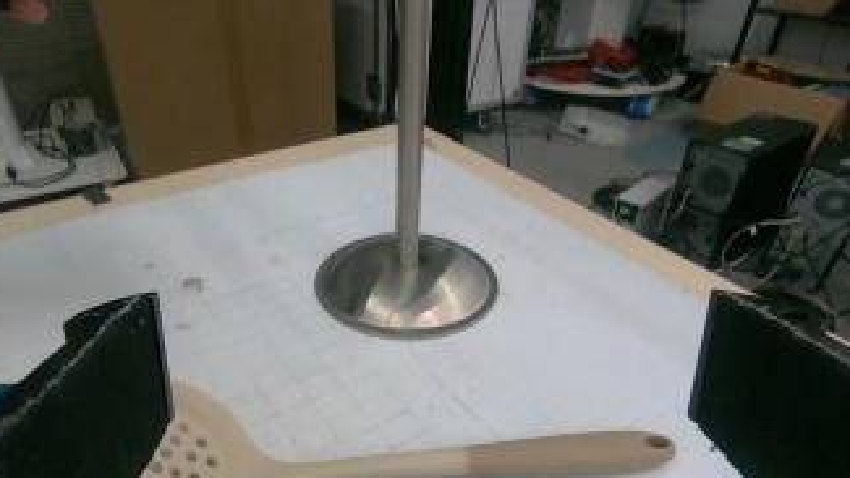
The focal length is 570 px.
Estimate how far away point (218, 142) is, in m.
2.008
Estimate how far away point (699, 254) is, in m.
1.594
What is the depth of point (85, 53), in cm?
228.7
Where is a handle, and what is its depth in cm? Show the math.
Position in the image: (589, 453)
Endpoints: (290, 470), (674, 449)
Apparent size = sqrt((674 - 290)^2 + (470 - 449)^2) = 385 px
Actual size: about 21.0 cm
Distance from the camera = focal length * actual size / apparent size = 570 * 21.0 / 385 = 31.1 cm
